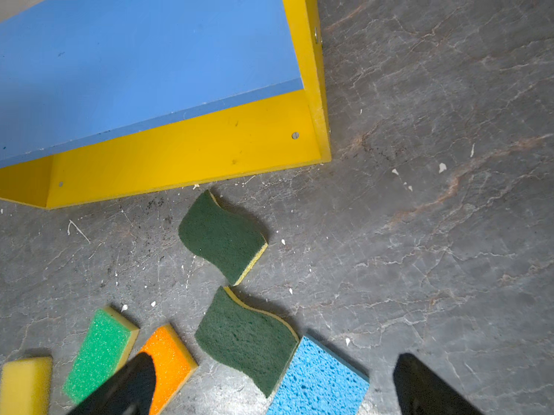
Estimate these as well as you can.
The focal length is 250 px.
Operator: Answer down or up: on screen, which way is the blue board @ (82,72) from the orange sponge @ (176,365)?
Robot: Up.
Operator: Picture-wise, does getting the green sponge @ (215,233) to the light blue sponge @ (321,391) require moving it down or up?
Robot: Down.
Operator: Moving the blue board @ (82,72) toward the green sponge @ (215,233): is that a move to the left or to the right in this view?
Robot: Right.
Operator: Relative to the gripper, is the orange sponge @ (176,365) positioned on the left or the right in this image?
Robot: Left.
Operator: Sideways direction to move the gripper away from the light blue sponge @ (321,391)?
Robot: Left.
